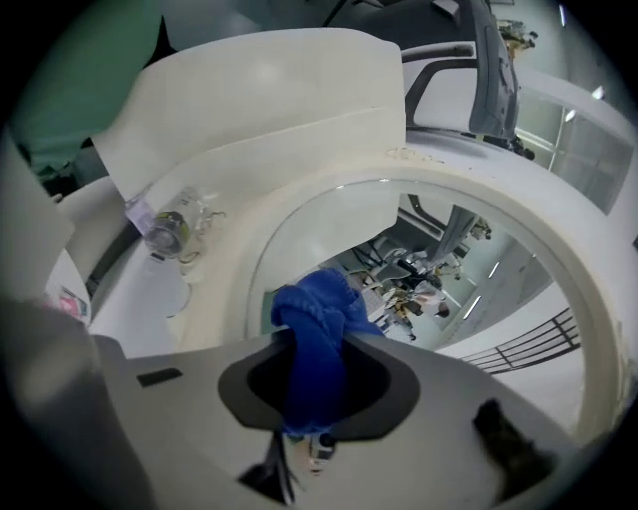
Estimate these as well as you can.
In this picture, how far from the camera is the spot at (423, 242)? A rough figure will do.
867 millimetres
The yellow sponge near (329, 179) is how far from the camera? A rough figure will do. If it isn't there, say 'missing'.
missing
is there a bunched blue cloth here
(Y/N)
Y
